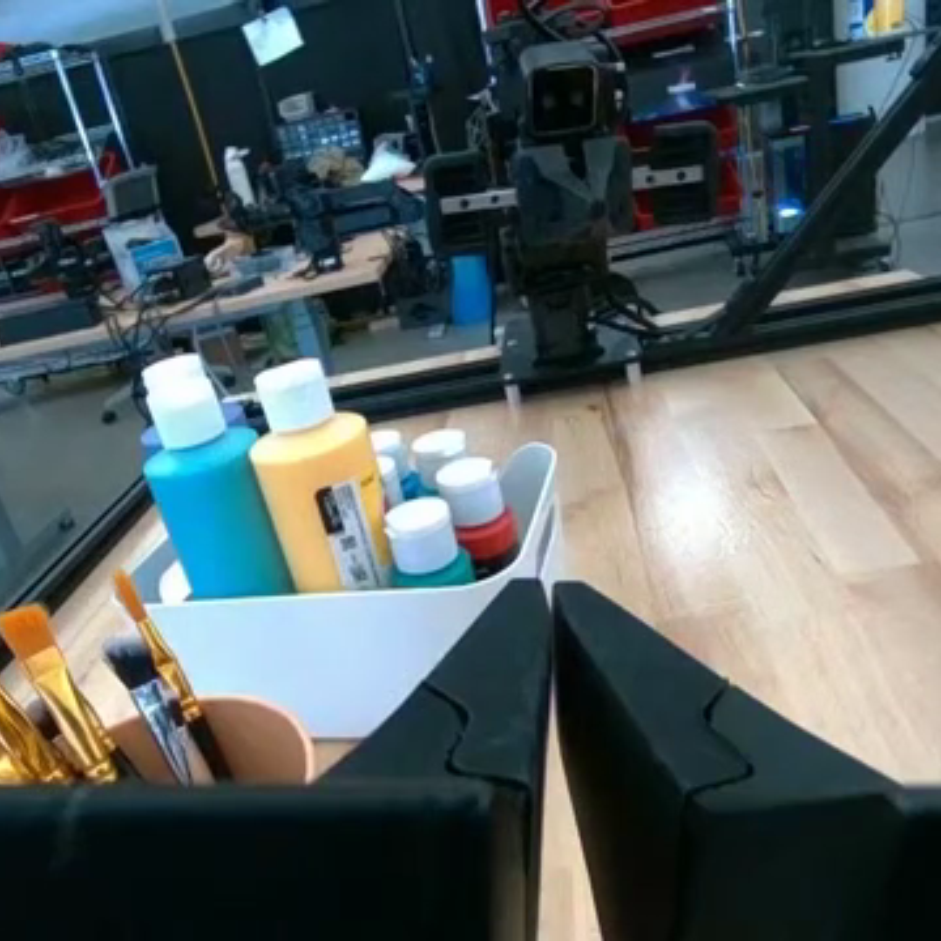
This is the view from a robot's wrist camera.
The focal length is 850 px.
**Question:** Suppose a sound pulse were emitted from the camera. Which would it hit later, the bottle cap at 294,393 or the tan cup?
**Answer:** the bottle cap

**Question:** If the tan cup gets towed away from the middle of the image, which side goes first, right or left?
**Answer:** left

**Question:** Suppose the tan cup gets flicked horizontally so it leaves the picture as soon as possible. Does it go left or right?
**Answer:** left

**Question:** In top-left-origin pixel coordinates, is the y of the tan cup minus the y of the bottle cap at 294,393 negative or positive?
**Answer:** positive

